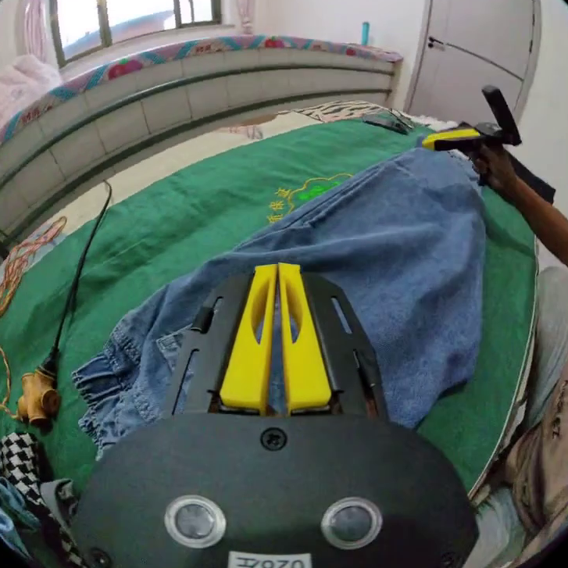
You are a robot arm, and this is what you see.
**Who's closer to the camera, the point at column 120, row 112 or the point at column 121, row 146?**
The point at column 120, row 112.

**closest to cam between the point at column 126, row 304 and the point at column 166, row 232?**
The point at column 126, row 304.

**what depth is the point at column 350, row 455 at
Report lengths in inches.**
Around 1.8 inches.

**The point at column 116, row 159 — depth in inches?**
Around 29.5 inches.

